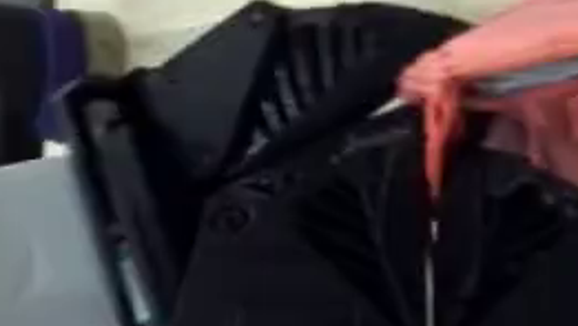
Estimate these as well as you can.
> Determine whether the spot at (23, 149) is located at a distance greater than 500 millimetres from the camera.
Nope.
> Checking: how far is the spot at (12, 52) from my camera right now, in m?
0.566 metres.
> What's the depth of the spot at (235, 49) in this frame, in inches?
9.9 inches.
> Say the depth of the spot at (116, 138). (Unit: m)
0.260 metres.
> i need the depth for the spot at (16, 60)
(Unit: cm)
56.7 centimetres.
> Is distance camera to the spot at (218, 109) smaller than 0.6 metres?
Yep.
